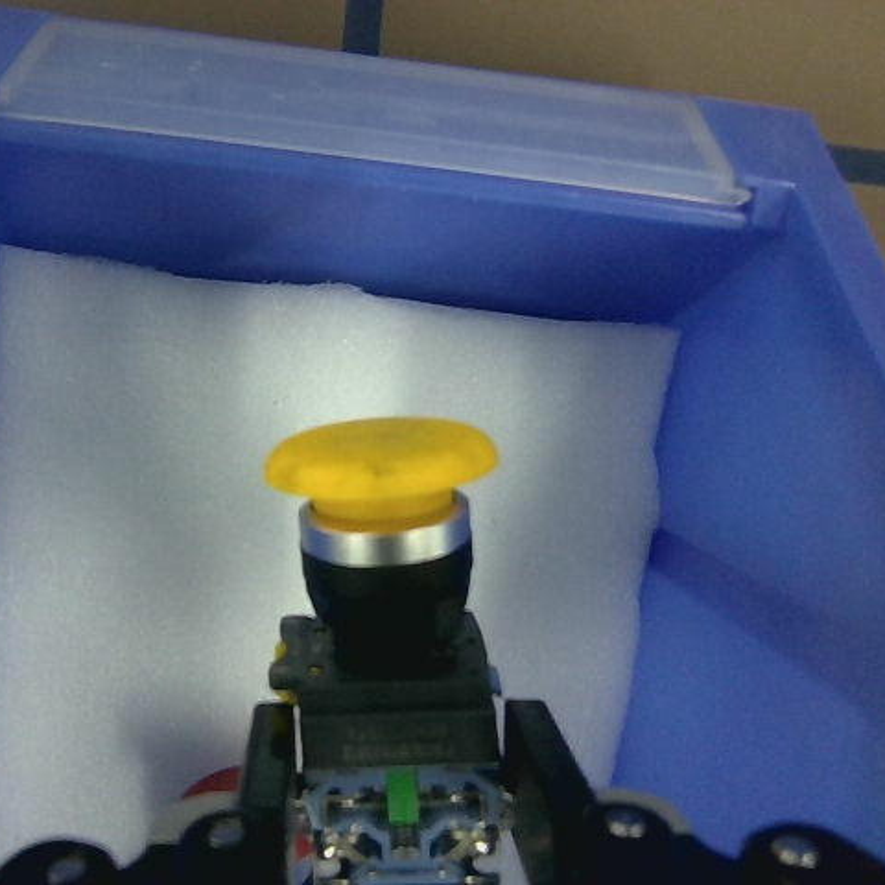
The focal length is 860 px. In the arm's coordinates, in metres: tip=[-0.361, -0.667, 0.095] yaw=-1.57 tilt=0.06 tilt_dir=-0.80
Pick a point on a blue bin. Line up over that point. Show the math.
Blue bin: at (777, 696)
Where the gripper would land: (398, 751)
Error right in the picture ≈ 0.077 m
Error up in the picture ≈ 0.005 m
Picture right, in the arm's axes = (cos(yaw), sin(yaw)) = (cos(-1.57), sin(-1.57)) = (0.001, -1.000)
Picture up, in the arm's axes = (-sin(yaw), cos(yaw)) = (1.000, 0.001)
Move = error right × picture right + error up × picture up = 0.077 × (0.001, -1.000) + 0.005 × (1.000, 0.001) = (0.005, -0.077) m
Goal = tip + move = (-0.361, -0.667) + (0.005, -0.077) = (-0.356, -0.744) m
Distance to move = √(0.005² + (-0.077)²) = 0.077 m
Lined up already (within 0.02 m)? 0.077 ≥ 0.02, so no
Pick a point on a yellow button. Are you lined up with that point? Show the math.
Yellow button: at (375, 474)
Where the gripper would land: (398, 751)
Error right in the picture ≈ -0.004 m
Error up in the picture ≈ 0.054 m
Picture right, in the arm's axes = (cos(yaw), sin(yaw)) = (cos(-1.57), sin(-1.57)) = (0.001, -1.000)
Picture up, in the arm's axes = (-sin(yaw), cos(yaw)) = (1.000, 0.001)
Move = error right × picture right + error up × picture up = -0.004 × (0.001, -1.000) + 0.054 × (1.000, 0.001) = (0.054, 0.004) m
Goal = tip + move = (-0.361, -0.667) + (0.054, 0.004) = (-0.307, -0.663) m
Distance to move = √(0.054² + 0.004²) = 0.054 m
Lined up (within 0.02 m)? 0.054 ≥ 0.02, so no
